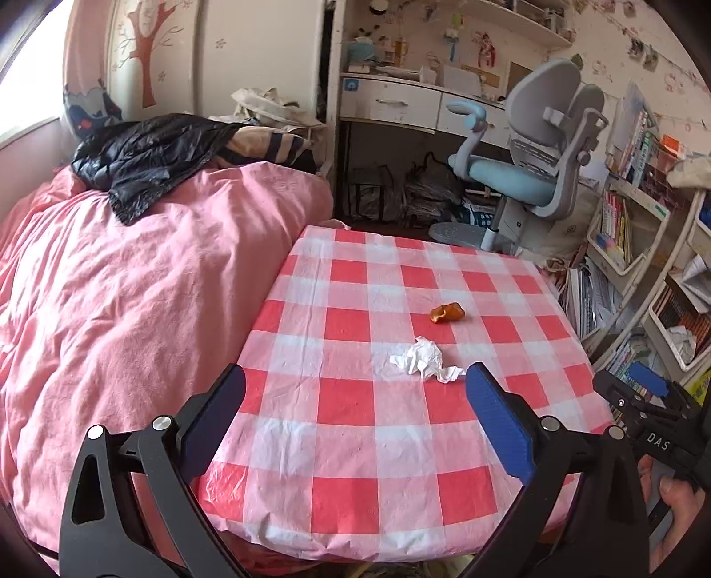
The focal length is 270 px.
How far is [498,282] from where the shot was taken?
0.437 meters

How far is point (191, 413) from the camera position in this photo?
0.236 feet

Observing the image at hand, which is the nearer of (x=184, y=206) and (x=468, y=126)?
(x=184, y=206)

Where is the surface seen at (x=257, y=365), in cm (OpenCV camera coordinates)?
(-10.5, 8.2, 27.6)

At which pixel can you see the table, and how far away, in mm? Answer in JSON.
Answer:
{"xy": [400, 511], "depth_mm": 171}

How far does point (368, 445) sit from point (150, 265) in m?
0.351

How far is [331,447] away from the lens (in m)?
0.217

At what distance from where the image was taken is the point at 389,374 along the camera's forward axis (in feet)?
0.947

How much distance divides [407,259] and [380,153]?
51.60 inches

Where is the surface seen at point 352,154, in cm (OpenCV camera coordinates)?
(-1.0, -82.5, 153.4)

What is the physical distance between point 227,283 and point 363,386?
209 mm

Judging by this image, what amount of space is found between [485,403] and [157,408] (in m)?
0.254

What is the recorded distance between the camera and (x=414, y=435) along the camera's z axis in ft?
0.764

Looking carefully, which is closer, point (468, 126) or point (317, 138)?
point (468, 126)

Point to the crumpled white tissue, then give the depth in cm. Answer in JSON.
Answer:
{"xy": [422, 358], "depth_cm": 28.9}

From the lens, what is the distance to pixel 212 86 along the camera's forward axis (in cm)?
82.3

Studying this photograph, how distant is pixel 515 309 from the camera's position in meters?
0.387

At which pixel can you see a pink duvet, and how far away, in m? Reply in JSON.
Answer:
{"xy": [133, 311], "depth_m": 0.237}

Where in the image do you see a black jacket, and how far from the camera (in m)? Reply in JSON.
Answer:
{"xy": [147, 156], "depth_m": 0.504}

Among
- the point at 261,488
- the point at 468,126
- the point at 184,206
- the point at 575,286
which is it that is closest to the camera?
the point at 261,488

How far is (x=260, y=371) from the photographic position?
0.886ft

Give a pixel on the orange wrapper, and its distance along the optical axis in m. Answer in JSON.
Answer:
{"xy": [448, 312], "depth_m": 0.350}
